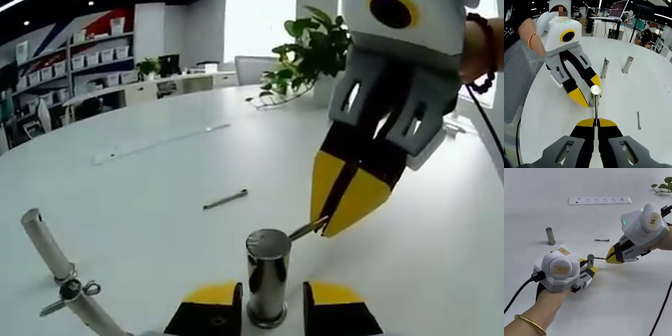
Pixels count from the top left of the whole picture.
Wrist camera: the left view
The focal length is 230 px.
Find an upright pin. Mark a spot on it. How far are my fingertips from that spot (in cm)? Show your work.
Where the fingertips would meet: at (273, 289), depth: about 11.6 cm
Upright pin: at (267, 269), depth: about 9.3 cm
Ahead = object depth - fingertip depth = 9.3 - 11.6 = -2.3 cm
Right of the fingertips: about -0.4 cm
Down from the fingertips: about -2.1 cm
Total distance = sqrt(ahead^2 + right^2 + down^2) = sqrt((-2.3)^2 + (-0.4)^2 + (-2.1)^2) = 3.1 cm
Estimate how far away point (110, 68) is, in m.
3.54
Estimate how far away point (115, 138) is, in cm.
42.3
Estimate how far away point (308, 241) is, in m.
0.19
